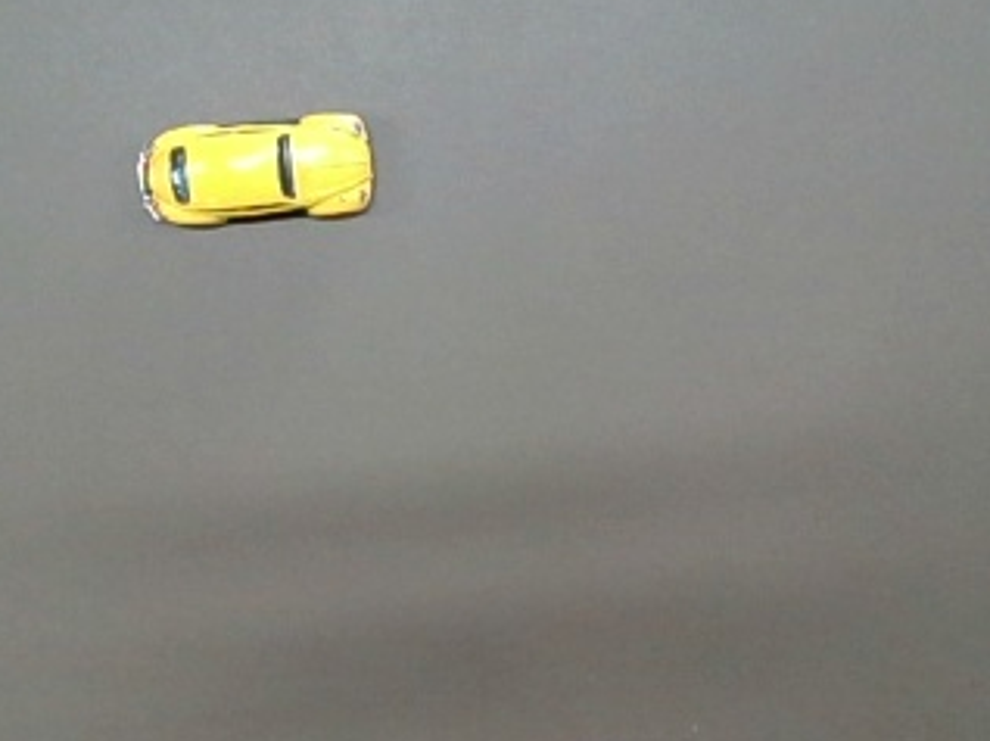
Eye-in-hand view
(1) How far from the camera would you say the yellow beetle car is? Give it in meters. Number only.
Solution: 0.552
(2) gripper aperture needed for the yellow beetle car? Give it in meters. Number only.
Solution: 0.041
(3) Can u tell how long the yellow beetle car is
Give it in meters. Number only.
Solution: 0.110
